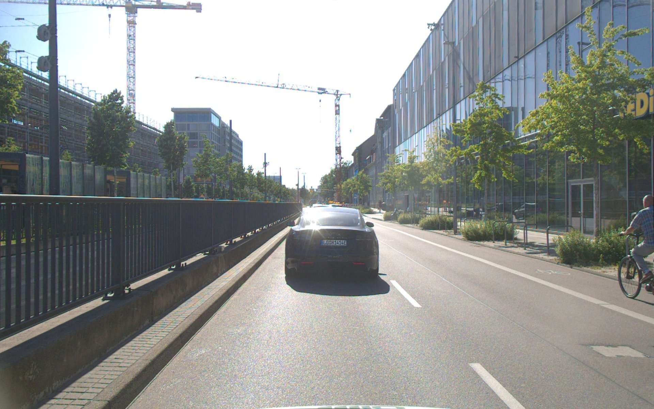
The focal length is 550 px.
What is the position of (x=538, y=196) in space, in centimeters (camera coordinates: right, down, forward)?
(1069, -25, 2858)

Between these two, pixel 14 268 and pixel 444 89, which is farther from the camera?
pixel 444 89

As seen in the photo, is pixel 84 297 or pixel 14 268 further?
pixel 84 297

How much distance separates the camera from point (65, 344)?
4046mm

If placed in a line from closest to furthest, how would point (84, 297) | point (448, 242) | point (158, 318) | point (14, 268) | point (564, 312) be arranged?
point (14, 268)
point (84, 297)
point (158, 318)
point (564, 312)
point (448, 242)

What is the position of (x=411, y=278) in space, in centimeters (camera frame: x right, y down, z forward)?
(164, 154, 1142)

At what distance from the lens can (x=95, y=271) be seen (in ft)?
16.7

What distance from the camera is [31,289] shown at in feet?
13.0

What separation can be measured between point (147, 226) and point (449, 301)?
4.90 metres

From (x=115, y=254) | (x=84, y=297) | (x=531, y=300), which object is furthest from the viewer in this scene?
(x=531, y=300)

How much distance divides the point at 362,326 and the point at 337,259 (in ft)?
11.4

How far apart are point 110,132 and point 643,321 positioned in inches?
856

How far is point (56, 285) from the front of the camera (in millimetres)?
4351

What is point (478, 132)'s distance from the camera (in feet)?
82.2

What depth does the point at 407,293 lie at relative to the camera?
9.80 metres

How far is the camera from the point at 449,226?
34.5m

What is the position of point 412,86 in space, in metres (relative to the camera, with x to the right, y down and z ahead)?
(9.53, -13.01, 65.15)

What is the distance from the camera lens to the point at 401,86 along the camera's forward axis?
7373cm

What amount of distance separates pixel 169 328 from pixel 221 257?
4603 mm

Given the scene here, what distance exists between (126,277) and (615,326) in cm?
616

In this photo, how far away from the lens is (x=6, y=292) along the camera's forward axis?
3.64 metres

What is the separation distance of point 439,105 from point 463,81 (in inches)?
335

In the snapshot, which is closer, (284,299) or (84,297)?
(84,297)
